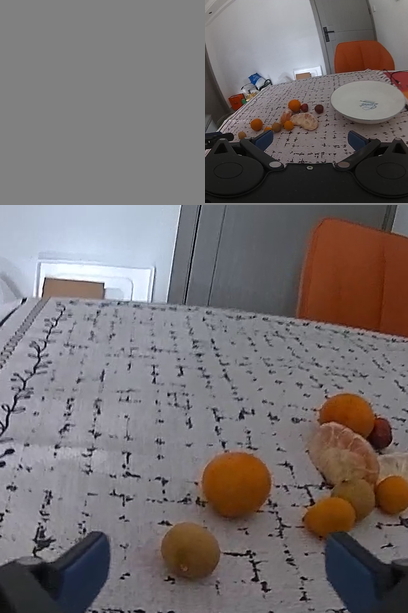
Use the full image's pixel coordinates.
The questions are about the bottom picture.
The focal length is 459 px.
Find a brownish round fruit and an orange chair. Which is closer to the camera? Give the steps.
Brownish round fruit: pixel (189, 550), depth ≈ 20.7 cm
Orange chair: pixel (384, 284), depth ≈ 92.9 cm
Compare the depths: 20.7 < 92.9
Closer to the camera: brownish round fruit
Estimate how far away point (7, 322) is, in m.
0.46
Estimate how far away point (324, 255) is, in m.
0.82
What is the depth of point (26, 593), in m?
0.08
